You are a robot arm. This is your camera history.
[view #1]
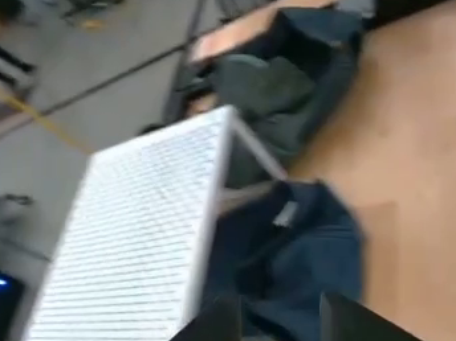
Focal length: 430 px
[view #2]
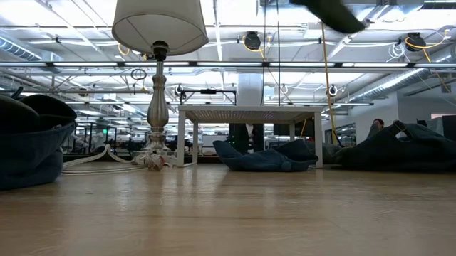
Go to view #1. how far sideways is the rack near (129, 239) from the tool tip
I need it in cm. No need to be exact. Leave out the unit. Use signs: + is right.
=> -12
